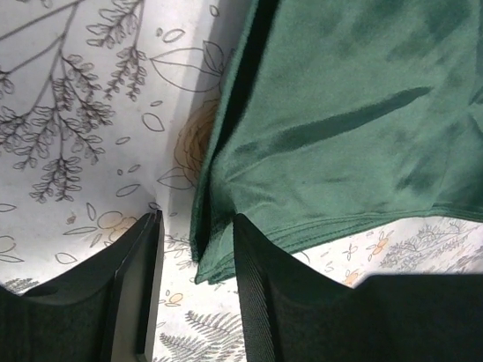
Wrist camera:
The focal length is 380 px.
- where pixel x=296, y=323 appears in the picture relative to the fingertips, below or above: below
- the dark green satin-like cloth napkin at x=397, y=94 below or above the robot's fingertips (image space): above
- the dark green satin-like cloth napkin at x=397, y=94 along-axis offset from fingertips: 2 inches
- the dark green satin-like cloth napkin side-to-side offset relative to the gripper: 4 inches right
